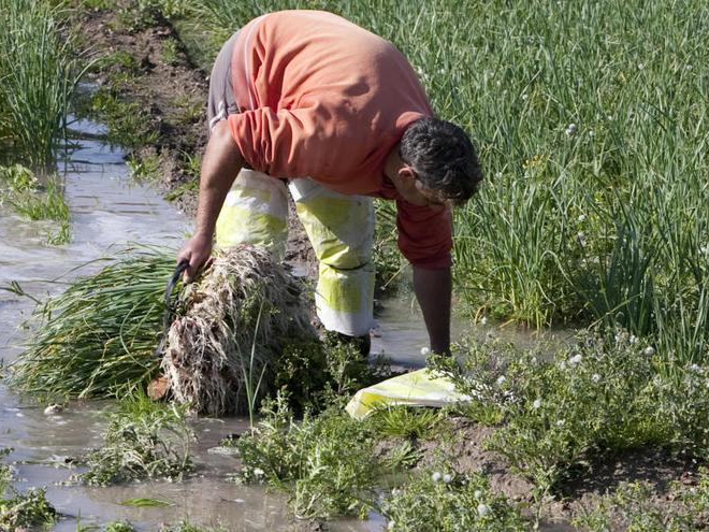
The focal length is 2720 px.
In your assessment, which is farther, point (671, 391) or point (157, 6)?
point (157, 6)

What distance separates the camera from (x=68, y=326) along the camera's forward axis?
9.72 metres

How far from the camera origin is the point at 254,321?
9455 mm

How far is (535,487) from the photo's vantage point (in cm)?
788

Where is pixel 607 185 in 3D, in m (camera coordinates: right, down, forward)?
(1.16, -0.37, 12.44)

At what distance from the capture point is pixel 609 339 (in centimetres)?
947

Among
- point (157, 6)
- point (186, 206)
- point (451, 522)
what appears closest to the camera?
point (451, 522)

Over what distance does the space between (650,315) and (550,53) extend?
4821mm

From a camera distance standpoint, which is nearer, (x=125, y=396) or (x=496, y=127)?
(x=125, y=396)

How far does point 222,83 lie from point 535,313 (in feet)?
7.32

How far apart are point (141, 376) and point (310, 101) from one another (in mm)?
1533

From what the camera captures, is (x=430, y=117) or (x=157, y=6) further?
(x=157, y=6)

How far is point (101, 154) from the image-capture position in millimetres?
16741

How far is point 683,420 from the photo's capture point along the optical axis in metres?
7.96

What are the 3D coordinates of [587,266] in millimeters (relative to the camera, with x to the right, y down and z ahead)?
(900, 0, 10528)

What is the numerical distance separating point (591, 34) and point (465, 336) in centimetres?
673

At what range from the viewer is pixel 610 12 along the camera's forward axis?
675 inches

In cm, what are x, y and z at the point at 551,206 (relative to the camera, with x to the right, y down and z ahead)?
(87, -26, 1195)

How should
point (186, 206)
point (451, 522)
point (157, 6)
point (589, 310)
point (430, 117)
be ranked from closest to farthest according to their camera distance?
point (451, 522), point (430, 117), point (589, 310), point (186, 206), point (157, 6)

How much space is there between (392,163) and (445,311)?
1146mm

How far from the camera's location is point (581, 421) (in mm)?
7845

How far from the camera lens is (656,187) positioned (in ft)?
34.3

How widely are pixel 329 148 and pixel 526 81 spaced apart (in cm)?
555
